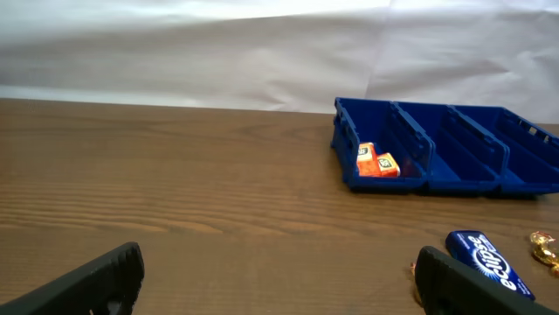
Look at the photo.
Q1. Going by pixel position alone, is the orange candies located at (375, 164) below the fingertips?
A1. No.

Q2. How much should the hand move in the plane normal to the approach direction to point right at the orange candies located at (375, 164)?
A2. It's 123 millimeters right and 109 millimeters down in the gripper's frame.

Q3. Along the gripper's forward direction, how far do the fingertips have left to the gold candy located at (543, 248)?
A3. Still 182 millimeters.

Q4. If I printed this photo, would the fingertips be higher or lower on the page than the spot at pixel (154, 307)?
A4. In the photo, the fingertips appear higher than the spot at pixel (154, 307).

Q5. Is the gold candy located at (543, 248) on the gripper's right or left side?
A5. Right, judging by the image.

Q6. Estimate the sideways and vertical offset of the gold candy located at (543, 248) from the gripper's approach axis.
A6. In the end effector's frame, pointing the fingers straight at the gold candy located at (543, 248) calls for a shift of 287 millimeters right and 153 millimeters down.

